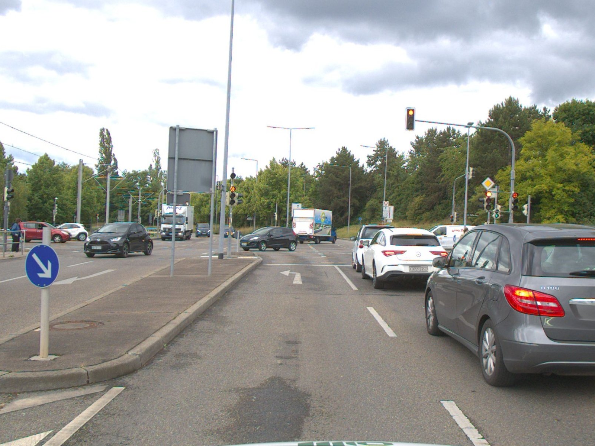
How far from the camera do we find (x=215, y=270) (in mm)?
17881

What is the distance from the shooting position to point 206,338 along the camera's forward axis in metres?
8.00

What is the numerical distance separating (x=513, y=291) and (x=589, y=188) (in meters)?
67.1

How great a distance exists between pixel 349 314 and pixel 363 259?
965cm

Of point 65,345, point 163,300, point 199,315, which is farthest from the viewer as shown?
point 163,300

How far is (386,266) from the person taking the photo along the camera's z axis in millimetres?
13890

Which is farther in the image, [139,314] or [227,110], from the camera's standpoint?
[227,110]

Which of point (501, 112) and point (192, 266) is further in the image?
point (501, 112)

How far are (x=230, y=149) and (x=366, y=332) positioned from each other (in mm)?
16176

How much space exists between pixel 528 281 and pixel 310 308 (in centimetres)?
599

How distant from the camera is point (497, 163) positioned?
70402 mm

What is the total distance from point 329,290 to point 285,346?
6454 millimetres

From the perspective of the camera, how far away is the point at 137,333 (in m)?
7.45

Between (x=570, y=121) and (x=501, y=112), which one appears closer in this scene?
(x=501, y=112)

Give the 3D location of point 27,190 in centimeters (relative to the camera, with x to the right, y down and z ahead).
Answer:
(-3380, -390, 7614)

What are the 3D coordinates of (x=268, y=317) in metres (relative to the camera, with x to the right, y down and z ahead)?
(-0.47, 1.47, 9.78)

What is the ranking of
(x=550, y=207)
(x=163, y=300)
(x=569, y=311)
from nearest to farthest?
(x=569, y=311) < (x=163, y=300) < (x=550, y=207)

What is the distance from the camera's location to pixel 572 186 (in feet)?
207

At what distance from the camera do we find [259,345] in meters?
7.63

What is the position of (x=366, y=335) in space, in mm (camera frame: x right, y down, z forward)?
(972, 1501, 8433)

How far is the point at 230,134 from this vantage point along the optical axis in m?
23.6

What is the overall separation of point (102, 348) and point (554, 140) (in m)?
67.6

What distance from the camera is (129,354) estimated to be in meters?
6.32
